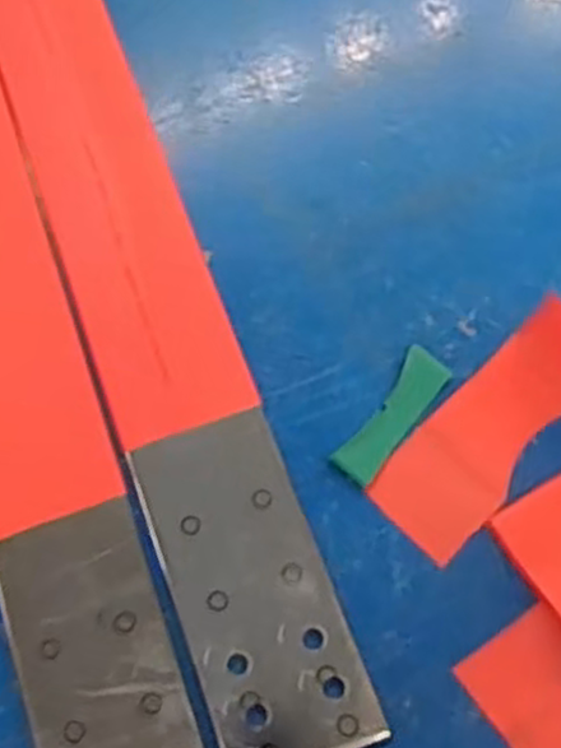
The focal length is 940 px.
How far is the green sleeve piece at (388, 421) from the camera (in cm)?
62.4
